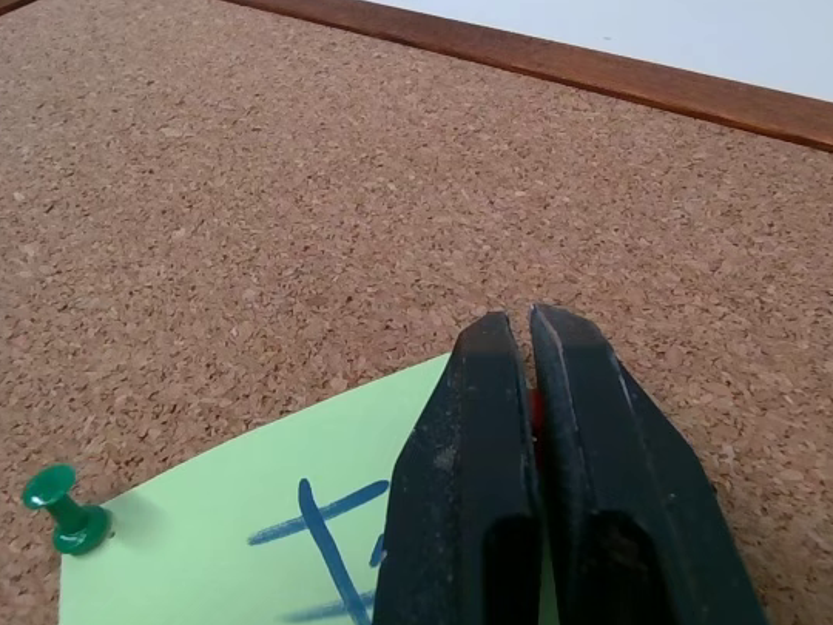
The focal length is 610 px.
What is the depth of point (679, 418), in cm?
9.7
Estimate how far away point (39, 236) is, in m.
0.141
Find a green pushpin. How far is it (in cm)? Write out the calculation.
Location: (80, 527)
Edges: (37, 476), (95, 546)
Size in the image = √((95 - 37)² + (546 - 476)²) = 91 px
True size ≈ 1.4 cm
Distance = focal length · true size / size in the image = 610 · 1.4 / 91 = 9.4 cm
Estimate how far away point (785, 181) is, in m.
0.135
